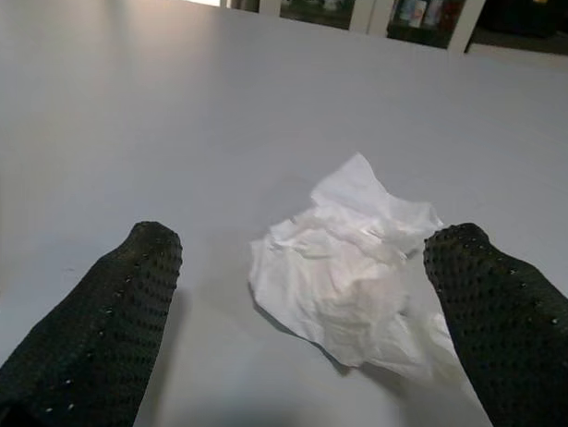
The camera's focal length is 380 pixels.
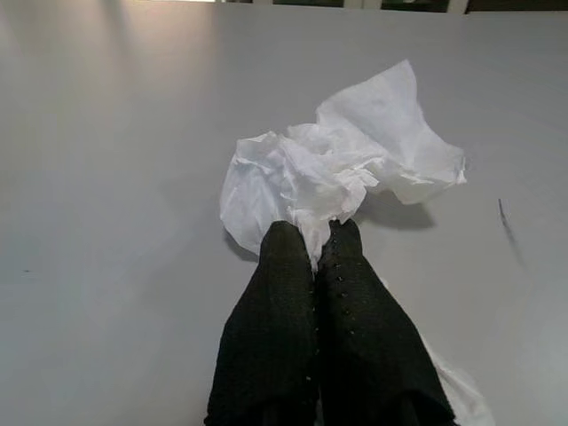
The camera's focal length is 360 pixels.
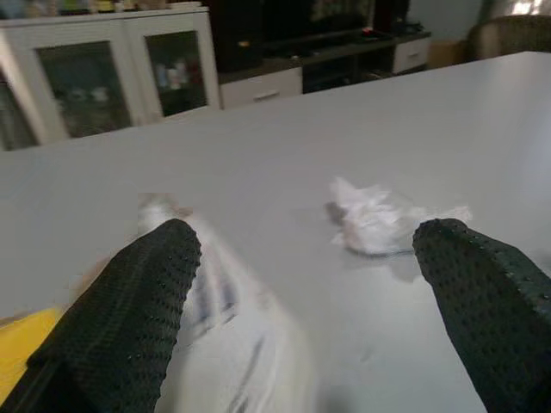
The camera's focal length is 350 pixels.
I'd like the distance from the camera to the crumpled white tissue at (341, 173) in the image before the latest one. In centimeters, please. 11.8 cm
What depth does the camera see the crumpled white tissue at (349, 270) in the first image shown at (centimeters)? 12.0 cm
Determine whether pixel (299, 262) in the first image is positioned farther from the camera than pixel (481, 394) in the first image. yes
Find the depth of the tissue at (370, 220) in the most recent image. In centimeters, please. 25.0 cm
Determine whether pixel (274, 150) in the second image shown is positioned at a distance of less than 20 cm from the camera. yes
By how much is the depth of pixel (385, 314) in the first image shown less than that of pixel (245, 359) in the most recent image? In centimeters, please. 2.9 cm
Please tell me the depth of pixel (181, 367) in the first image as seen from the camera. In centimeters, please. 10.8 cm
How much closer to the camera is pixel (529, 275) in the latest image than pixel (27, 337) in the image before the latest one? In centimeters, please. 3.2 cm
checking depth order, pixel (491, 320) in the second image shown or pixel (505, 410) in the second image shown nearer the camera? pixel (505, 410) in the second image shown
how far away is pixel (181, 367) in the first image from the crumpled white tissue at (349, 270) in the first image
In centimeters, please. 5.8 cm
